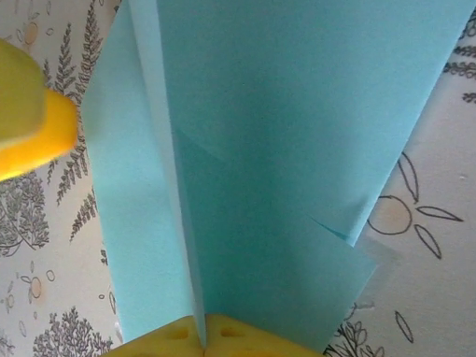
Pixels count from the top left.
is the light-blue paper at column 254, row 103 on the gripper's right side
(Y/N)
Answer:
Y.
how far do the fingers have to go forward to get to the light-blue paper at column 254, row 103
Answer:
22 mm.
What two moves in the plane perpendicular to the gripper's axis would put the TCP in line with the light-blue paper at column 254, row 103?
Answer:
Right 12 mm and up 54 mm.
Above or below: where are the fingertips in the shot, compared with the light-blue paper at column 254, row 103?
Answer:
Below.
